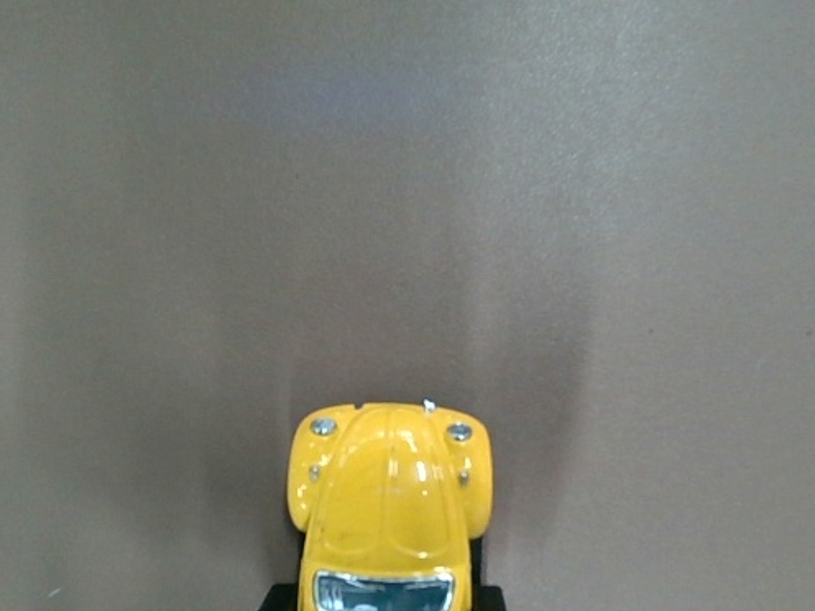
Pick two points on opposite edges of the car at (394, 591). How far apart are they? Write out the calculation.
Real size ≈ 3.6 cm
Edge pixels: (299, 591), (472, 591)
Size in pixels = 472 − 299 = 173 px
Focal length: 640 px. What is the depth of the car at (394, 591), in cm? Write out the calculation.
Depth = focal length × real size ÷ size in pixels = 640 × 3.6 ÷ 173 = 13.3 cm
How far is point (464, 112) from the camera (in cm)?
15.2
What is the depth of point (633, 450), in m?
0.162
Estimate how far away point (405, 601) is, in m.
0.130
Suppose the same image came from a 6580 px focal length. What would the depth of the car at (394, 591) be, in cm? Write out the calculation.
Depth = focal length × real size ÷ size in pixels = 6580 × 3.6 ÷ 173 = 136.9 cm
